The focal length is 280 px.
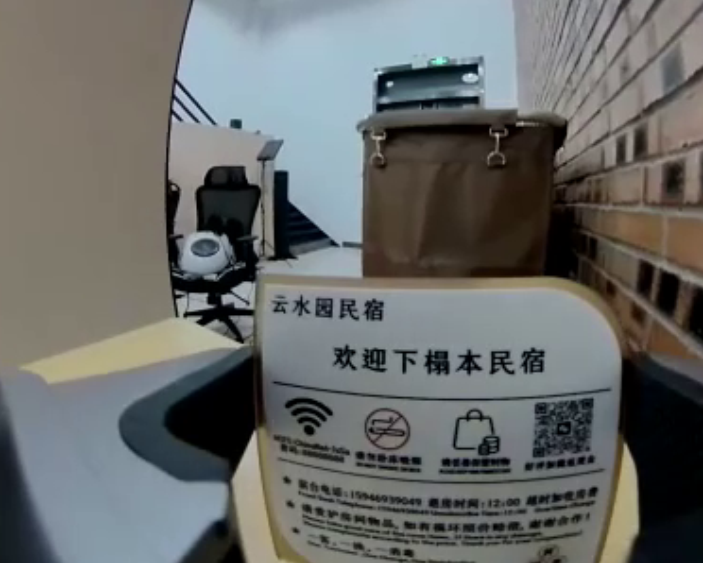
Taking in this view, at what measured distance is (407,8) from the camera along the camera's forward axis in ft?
11.176

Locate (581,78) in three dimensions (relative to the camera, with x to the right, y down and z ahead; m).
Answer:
(0.507, -0.460, 0.404)

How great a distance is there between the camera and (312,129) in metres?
4.849

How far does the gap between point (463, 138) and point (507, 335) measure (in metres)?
0.453

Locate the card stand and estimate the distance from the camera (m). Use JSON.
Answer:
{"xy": [437, 418], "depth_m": 0.074}

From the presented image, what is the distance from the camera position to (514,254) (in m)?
0.424

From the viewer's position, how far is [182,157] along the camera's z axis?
3.116 metres

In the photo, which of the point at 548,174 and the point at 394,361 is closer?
the point at 394,361

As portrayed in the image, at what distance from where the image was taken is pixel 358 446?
8.2 cm

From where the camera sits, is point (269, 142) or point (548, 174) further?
point (269, 142)

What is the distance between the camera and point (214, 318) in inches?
76.83

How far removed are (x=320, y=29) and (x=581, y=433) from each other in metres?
6.345

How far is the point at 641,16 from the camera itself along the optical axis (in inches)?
5.17

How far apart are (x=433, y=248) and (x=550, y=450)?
1.478 ft

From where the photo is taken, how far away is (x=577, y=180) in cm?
52.6

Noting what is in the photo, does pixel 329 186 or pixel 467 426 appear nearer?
pixel 467 426

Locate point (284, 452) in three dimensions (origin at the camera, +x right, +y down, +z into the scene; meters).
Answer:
(-0.023, 0.054, 0.090)

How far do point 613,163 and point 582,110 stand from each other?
0.827 ft
